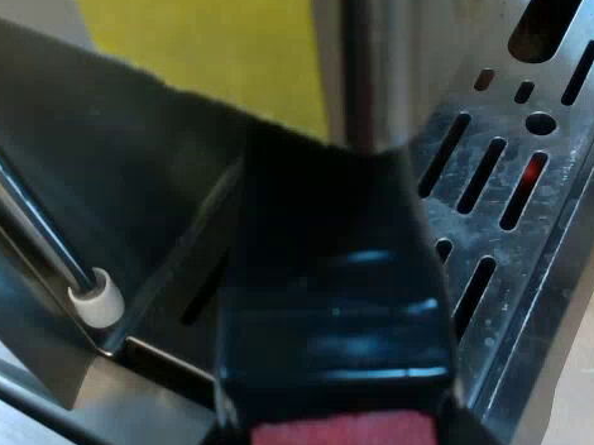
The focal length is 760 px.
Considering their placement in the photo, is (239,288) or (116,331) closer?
(239,288)

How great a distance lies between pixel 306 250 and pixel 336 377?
16mm

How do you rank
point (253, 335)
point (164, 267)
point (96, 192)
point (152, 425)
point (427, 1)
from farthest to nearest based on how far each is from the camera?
point (164, 267) → point (152, 425) → point (96, 192) → point (253, 335) → point (427, 1)

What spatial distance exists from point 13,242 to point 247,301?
0.426 feet

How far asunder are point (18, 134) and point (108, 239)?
2.09 inches

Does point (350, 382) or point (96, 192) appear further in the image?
point (96, 192)

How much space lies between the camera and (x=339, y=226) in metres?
0.091

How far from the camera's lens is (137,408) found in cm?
23.8

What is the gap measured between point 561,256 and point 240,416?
0.195 m

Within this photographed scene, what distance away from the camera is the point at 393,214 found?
3.64 inches

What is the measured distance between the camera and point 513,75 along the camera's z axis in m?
0.297

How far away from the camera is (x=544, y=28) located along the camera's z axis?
31.3 cm

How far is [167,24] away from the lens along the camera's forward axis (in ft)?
0.224

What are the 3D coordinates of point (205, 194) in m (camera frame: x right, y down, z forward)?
(-0.032, -0.010, 0.271)

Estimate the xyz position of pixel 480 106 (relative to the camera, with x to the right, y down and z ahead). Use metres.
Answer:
(0.069, -0.043, 0.290)

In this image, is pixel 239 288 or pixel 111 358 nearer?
pixel 239 288

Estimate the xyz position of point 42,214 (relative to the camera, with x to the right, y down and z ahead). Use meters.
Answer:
(-0.062, -0.002, 0.189)

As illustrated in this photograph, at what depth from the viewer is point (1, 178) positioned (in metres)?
0.173

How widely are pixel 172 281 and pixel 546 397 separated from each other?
0.129 m

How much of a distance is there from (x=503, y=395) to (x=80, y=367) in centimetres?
13.1

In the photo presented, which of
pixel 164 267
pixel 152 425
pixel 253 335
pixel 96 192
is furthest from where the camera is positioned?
pixel 164 267

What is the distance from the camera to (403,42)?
62 mm

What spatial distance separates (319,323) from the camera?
8.3cm
